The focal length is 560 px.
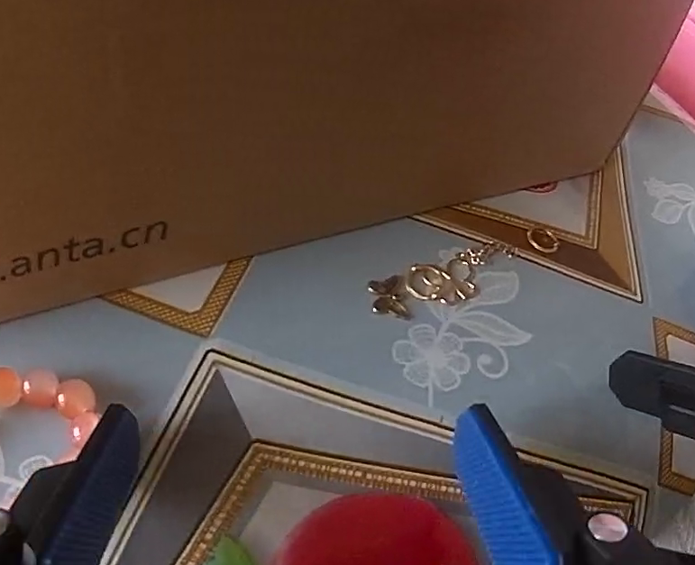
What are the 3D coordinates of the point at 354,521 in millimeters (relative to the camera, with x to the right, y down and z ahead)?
(3, 54, 119)

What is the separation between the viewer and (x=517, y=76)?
6.21 inches

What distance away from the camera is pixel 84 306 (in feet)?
0.459

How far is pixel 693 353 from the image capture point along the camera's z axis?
177 millimetres

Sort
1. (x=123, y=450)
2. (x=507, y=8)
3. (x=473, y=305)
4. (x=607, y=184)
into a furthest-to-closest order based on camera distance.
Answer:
(x=607, y=184) > (x=473, y=305) > (x=507, y=8) > (x=123, y=450)

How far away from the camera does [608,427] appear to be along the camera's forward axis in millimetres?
150

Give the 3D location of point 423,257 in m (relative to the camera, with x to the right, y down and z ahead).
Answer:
(0.025, -0.008, 0.179)

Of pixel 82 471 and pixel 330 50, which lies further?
pixel 330 50

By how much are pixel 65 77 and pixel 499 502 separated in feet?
0.374

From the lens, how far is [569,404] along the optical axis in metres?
0.153

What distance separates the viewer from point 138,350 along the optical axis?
0.135 meters

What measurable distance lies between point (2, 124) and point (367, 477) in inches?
4.44

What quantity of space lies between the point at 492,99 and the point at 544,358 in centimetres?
8.1

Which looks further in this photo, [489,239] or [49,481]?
[489,239]

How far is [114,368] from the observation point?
5.15 inches

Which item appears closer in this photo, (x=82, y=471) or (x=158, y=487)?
(x=82, y=471)

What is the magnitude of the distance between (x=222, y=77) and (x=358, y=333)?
78 mm

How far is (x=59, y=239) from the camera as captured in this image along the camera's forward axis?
0.120 meters

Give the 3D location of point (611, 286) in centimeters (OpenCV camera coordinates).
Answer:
(9.9, 0.1, 19.1)

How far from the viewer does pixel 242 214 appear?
14.7 cm

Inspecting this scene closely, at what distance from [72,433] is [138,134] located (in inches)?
2.72

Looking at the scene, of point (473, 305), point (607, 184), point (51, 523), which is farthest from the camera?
point (607, 184)

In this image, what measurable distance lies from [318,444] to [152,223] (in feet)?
0.226
